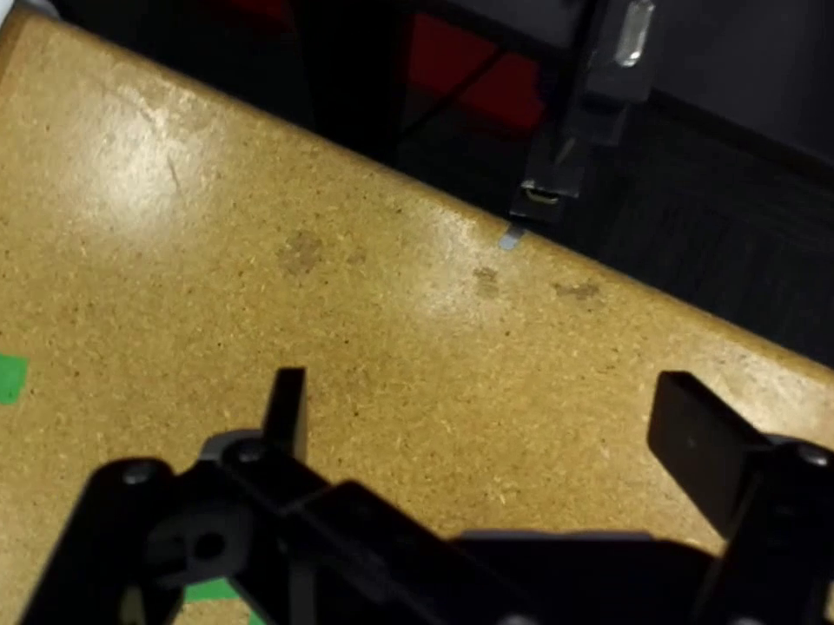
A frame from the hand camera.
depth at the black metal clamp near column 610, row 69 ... 0.195 m
